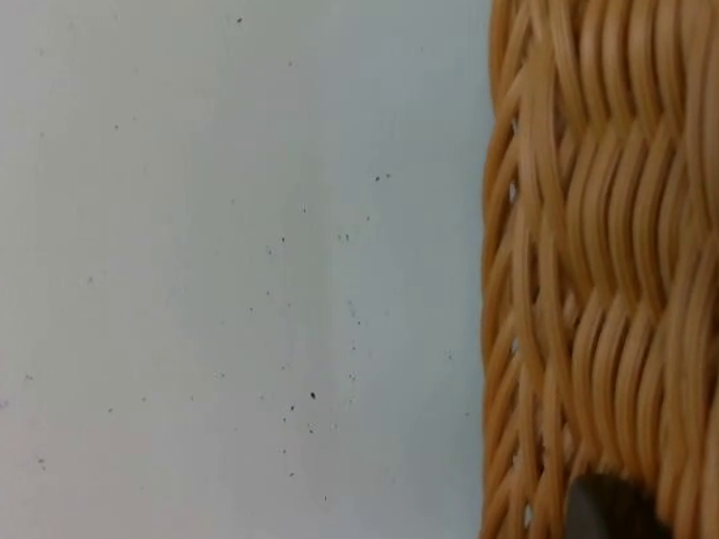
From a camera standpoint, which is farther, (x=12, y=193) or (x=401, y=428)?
(x=401, y=428)

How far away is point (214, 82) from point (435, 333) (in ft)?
0.379

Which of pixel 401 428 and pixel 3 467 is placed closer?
pixel 3 467

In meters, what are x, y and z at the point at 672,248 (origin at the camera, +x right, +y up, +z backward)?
(0.036, 0.002, -0.093)

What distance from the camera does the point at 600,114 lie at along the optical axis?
10.8cm

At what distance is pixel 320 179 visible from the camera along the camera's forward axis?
0.252m

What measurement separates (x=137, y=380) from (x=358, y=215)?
0.287ft

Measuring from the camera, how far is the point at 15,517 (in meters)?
0.208

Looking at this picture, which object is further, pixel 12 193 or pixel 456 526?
pixel 456 526

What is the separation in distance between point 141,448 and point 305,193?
90mm

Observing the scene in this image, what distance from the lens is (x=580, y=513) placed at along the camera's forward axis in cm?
10.8

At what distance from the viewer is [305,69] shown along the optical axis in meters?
0.246

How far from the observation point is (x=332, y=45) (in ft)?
0.823

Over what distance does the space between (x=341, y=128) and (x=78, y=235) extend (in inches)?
3.47

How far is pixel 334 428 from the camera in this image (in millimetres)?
264

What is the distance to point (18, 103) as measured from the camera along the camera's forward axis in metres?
0.201

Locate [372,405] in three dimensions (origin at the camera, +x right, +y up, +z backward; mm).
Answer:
(4, -46, -272)
